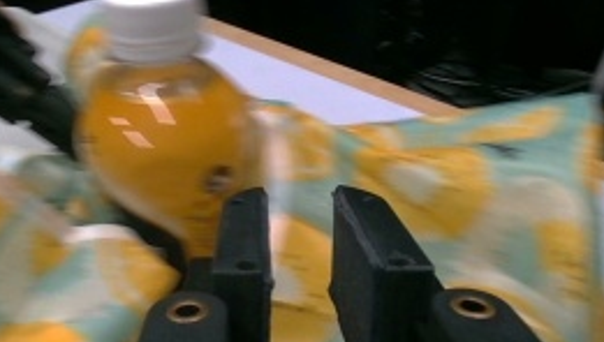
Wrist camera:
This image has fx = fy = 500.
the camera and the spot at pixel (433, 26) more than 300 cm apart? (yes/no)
No
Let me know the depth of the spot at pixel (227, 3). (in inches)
59.9 in
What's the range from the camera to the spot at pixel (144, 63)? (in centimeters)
14.6 cm
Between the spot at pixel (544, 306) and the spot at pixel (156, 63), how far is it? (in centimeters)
13.8 cm
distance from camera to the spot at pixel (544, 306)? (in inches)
6.2 in
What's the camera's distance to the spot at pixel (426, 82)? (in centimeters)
195.4 cm
